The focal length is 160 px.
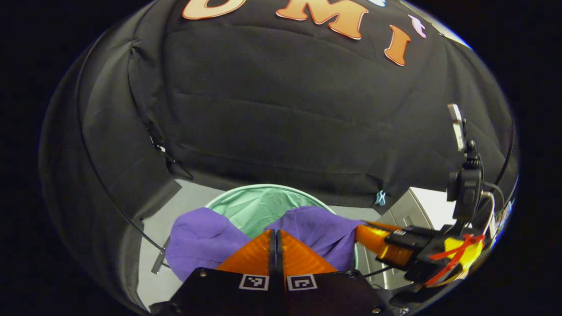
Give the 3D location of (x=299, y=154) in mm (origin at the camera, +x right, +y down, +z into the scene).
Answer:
(87, -19, 756)

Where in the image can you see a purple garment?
(197, 237)

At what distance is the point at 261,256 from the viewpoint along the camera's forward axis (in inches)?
3.47

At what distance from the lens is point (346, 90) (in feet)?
1.88

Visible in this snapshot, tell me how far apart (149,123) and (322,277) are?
2.911ft

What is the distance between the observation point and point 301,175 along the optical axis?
0.84 m

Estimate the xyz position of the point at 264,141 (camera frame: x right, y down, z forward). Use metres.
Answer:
(-0.074, -0.084, 0.705)

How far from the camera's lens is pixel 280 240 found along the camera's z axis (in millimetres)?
112

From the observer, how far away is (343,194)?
3.080ft

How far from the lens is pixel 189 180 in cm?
86.2

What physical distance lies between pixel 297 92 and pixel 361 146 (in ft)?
1.43

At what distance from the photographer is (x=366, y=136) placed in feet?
2.31

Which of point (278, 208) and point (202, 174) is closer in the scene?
point (278, 208)

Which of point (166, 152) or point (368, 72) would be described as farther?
point (166, 152)

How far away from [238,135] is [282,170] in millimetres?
302

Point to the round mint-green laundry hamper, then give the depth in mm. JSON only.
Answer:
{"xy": [258, 204], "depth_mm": 454}

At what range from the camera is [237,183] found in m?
0.86

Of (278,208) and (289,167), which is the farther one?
(289,167)

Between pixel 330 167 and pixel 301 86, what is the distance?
476 millimetres
